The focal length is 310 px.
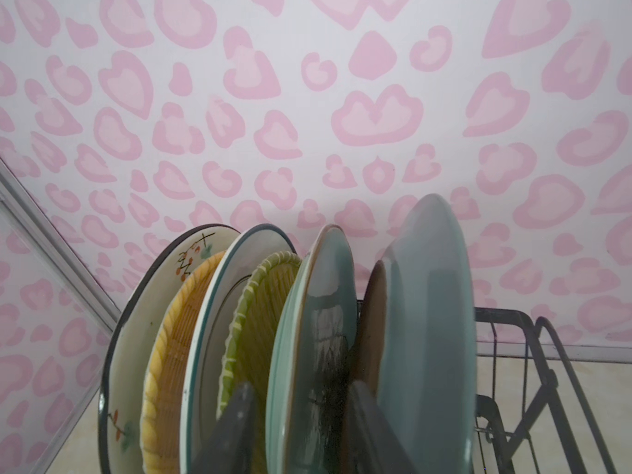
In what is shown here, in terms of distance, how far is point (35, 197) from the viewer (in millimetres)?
508

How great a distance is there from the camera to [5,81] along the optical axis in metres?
0.389

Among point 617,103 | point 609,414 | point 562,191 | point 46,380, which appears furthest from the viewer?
point 46,380

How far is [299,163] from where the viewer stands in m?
0.408

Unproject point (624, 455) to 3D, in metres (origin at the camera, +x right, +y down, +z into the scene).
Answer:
(0.368, 0.243, 0.406)

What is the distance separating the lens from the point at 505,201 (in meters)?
0.398

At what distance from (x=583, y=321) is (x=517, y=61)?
39.0cm

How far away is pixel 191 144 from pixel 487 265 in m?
0.447

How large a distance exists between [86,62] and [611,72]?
574 millimetres

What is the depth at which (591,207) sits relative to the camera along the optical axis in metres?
0.386

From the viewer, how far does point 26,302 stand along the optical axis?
53.0 cm

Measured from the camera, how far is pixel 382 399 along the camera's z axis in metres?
0.130

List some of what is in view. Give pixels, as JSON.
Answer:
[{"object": "teal plate", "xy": [313, 328]}]

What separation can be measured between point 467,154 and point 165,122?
384mm

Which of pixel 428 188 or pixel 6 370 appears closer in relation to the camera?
pixel 428 188

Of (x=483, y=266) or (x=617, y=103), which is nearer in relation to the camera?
(x=617, y=103)

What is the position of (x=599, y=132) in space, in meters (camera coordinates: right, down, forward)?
(0.294, -0.103, 0.337)

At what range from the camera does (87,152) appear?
0.441 metres
